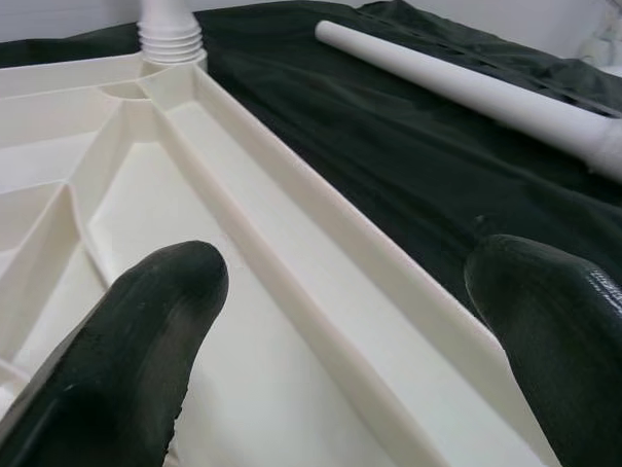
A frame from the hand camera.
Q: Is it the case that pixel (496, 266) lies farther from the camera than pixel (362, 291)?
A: No
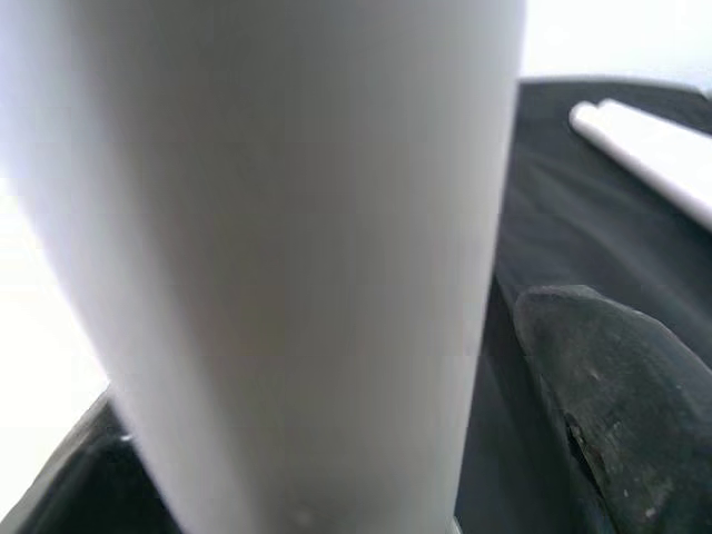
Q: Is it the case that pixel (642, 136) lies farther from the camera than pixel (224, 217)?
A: Yes
